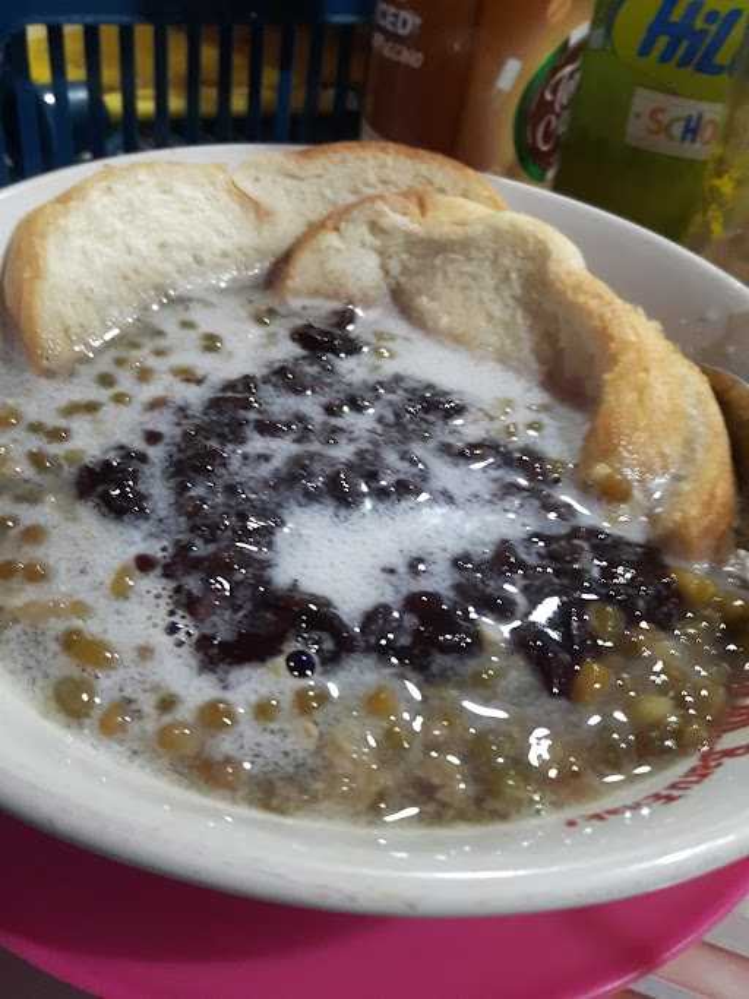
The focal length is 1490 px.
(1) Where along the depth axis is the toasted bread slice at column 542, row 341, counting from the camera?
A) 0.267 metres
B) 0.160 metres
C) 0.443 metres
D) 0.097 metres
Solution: A
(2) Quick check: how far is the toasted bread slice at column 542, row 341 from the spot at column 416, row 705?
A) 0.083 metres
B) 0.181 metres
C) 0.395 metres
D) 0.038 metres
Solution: A
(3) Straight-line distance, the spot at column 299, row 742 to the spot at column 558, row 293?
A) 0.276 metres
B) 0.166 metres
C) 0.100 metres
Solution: C
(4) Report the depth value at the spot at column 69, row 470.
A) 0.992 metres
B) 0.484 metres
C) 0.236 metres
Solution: C
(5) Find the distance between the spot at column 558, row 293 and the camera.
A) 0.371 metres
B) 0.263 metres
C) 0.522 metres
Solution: B
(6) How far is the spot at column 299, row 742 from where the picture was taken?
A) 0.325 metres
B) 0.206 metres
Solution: B
